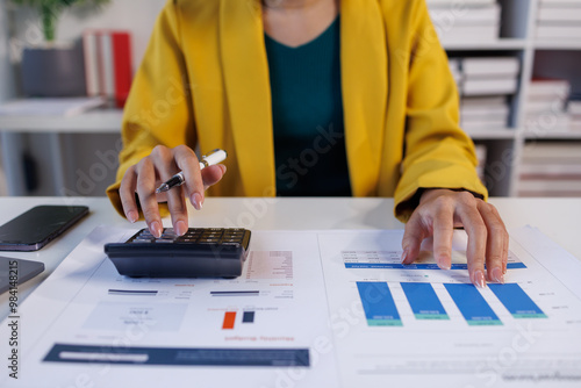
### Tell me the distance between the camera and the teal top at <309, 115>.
1126 millimeters

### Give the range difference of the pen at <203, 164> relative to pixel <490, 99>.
-939 millimeters

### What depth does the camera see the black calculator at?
682 millimeters

